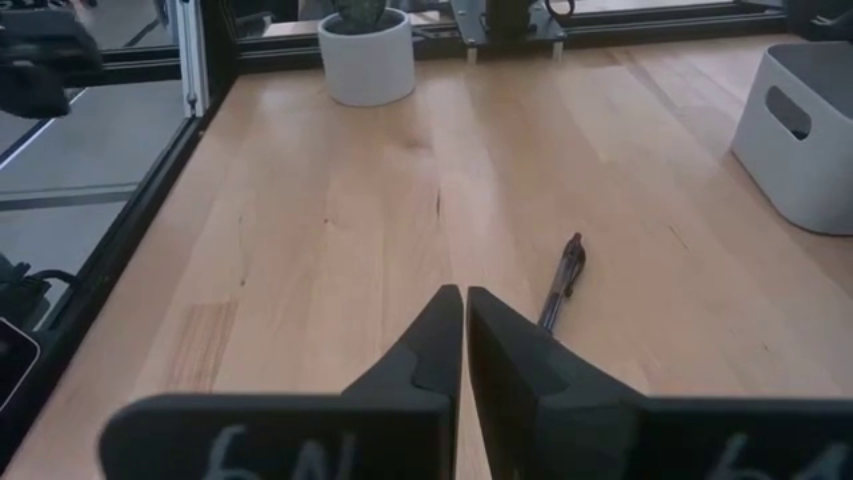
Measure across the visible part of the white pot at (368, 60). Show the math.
Actual size ≈ 9.6 cm
Opposite edges: (323, 62), (412, 54)
Size in the image = √((412 - 323)² + (62 - 54)²) = 89 px
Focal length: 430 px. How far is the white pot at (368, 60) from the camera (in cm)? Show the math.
Distance from the camera = focal length · actual size / size in the image = 430 · 9.6 / 89 = 46.4 cm
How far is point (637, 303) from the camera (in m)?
0.264
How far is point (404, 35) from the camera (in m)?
0.450
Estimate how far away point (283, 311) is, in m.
0.275
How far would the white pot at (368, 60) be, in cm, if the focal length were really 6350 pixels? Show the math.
Distance from the camera = focal length · actual size / size in the image = 6350 · 9.6 / 89 = 684.9 cm
